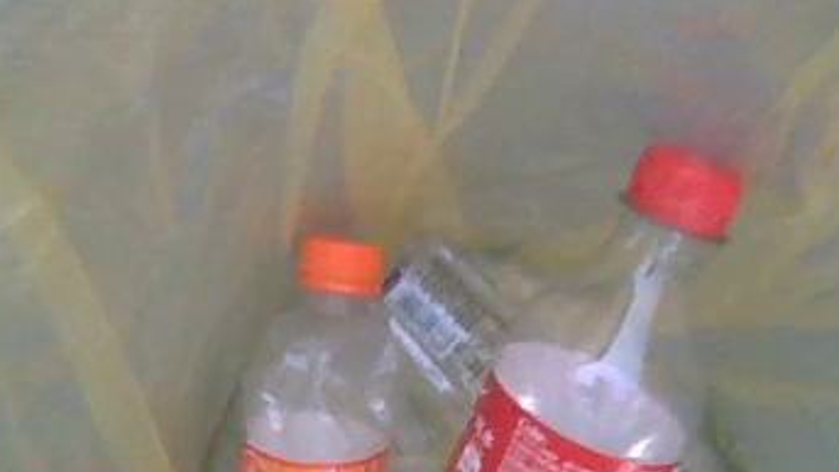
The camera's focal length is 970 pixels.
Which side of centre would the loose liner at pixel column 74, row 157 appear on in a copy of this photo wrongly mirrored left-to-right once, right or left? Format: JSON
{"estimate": "right"}
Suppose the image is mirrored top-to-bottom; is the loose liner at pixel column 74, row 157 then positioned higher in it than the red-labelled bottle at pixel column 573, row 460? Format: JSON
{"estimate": "no"}
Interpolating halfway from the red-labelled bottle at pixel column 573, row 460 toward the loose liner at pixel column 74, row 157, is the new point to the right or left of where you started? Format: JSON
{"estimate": "left"}
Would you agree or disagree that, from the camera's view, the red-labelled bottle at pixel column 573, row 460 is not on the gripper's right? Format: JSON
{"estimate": "disagree"}
